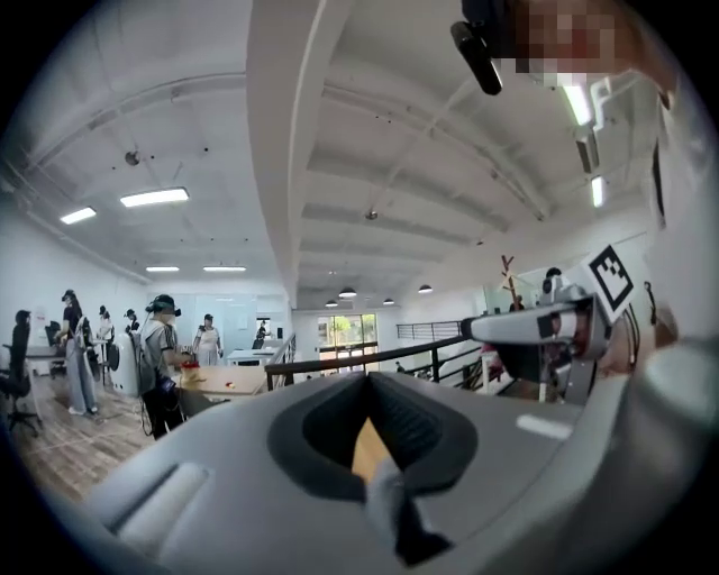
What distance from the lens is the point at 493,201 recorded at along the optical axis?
10.469 ft

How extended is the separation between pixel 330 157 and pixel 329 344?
635.2cm

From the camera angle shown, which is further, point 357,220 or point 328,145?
point 357,220

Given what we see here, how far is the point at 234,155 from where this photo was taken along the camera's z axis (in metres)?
1.743

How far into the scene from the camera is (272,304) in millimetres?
5210

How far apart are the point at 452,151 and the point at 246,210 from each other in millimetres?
3910

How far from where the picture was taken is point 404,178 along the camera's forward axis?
105.30 inches

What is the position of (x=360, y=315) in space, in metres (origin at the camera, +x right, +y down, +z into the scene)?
(-0.209, 1.203, 7.194)

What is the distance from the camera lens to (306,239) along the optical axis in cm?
466.3

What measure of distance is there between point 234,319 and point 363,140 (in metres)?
5.635

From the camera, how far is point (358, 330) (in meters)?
7.113

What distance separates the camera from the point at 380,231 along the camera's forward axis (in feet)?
15.058

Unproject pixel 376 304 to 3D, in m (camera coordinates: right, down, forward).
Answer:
(0.514, 0.767, 7.207)

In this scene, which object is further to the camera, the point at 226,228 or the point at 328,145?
the point at 226,228

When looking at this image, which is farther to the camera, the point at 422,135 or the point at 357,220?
the point at 357,220

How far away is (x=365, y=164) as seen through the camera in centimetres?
234.5

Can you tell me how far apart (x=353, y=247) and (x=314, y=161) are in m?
3.249

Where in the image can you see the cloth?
(388, 495)
